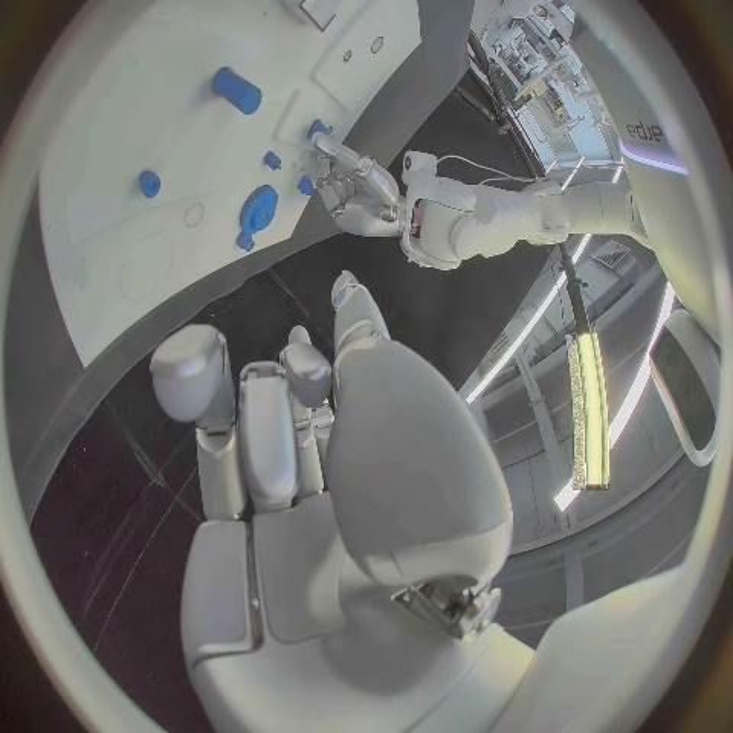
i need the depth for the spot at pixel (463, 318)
The depth is 116 cm.

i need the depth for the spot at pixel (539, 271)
The depth is 102 cm.

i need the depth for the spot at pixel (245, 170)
The depth is 16 cm.

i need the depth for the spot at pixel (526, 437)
The depth is 215 cm.

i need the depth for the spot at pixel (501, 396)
The depth is 261 cm.

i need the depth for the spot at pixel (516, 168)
The depth is 64 cm.

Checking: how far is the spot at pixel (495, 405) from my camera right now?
That's 265 cm.

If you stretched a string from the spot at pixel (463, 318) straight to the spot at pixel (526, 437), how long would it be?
The distance is about 211 cm.

